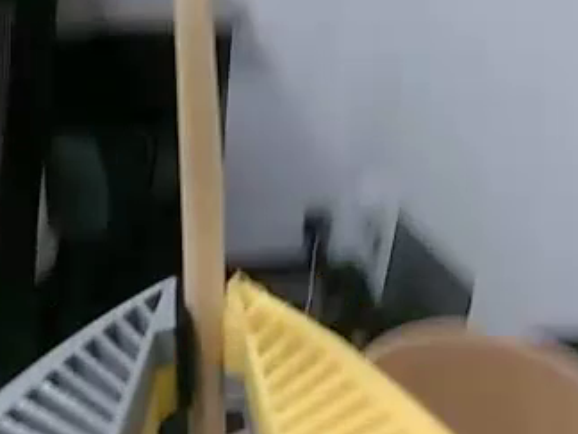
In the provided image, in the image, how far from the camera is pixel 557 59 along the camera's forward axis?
948 millimetres

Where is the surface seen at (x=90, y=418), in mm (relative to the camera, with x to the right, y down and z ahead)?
(-23, 23, 94)

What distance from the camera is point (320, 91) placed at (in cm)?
152.6

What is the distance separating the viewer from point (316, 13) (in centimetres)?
145.8

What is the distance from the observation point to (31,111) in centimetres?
63.3

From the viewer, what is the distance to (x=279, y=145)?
1.577m

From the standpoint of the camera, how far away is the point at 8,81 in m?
0.616

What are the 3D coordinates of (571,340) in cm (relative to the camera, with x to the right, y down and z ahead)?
(20.0, 8.6, 60.0)

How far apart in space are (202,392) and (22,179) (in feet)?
1.900

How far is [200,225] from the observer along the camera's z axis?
0.119 m

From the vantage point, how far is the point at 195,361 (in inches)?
4.87

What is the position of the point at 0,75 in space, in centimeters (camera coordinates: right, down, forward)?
(-22.3, -10.9, 61.1)

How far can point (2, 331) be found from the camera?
2.350ft

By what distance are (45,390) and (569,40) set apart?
0.923 m
